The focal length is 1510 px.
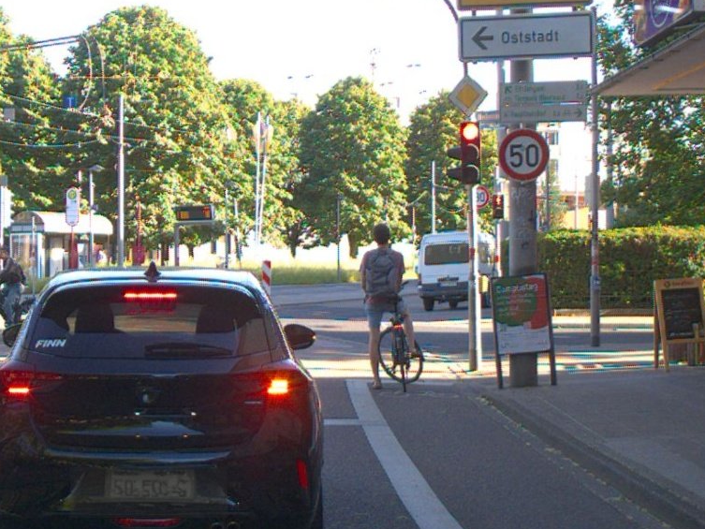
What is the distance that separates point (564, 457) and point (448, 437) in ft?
4.66

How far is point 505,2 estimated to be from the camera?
1778cm

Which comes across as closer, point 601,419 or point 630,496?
point 630,496

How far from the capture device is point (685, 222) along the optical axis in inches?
1709

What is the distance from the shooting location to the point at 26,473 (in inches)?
273

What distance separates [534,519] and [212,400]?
294 centimetres

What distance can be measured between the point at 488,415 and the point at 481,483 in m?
4.63

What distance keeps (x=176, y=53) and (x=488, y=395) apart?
5953 cm

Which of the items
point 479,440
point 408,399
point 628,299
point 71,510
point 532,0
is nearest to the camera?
point 71,510

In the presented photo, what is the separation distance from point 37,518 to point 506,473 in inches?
187

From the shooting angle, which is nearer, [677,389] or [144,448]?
[144,448]

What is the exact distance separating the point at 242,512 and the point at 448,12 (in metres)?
11.7

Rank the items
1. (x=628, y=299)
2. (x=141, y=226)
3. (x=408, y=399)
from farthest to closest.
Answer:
1. (x=141, y=226)
2. (x=628, y=299)
3. (x=408, y=399)

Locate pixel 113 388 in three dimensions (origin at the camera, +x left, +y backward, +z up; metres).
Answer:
(1.10, -6.88, -0.54)

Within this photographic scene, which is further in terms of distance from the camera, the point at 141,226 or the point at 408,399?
the point at 141,226

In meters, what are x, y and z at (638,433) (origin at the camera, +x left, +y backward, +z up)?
(-2.25, -12.23, -1.28)

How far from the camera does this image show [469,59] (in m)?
17.8

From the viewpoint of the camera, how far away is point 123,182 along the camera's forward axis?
247ft

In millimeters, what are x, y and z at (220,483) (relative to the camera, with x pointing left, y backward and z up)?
(599, -6834, -948)

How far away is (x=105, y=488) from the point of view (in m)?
6.78

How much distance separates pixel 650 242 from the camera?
123 ft

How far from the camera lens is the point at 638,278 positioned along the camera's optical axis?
37663 mm

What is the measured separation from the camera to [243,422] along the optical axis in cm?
691
